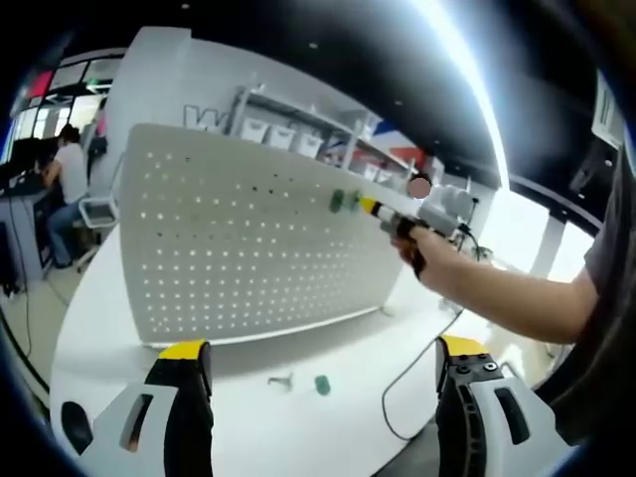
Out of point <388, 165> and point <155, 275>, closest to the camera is point <155, 275>.
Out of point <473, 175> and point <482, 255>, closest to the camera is point <482, 255>.
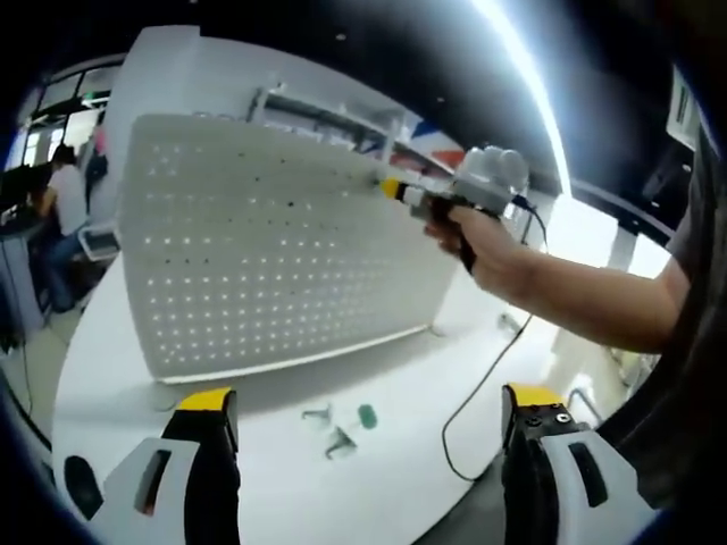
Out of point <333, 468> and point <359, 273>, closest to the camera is point <333, 468>.
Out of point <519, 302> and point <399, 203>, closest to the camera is point <519, 302>.
